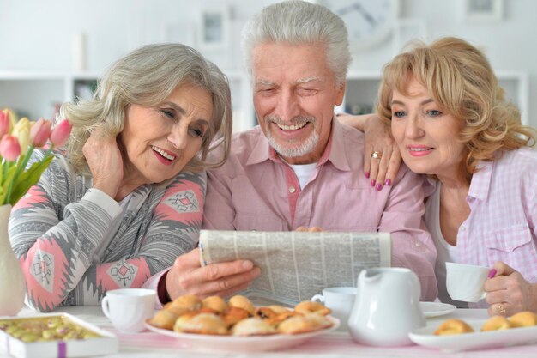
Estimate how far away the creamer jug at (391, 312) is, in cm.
159.8
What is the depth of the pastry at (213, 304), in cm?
163.8
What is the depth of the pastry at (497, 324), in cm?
161.7
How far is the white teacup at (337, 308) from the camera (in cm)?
170.8
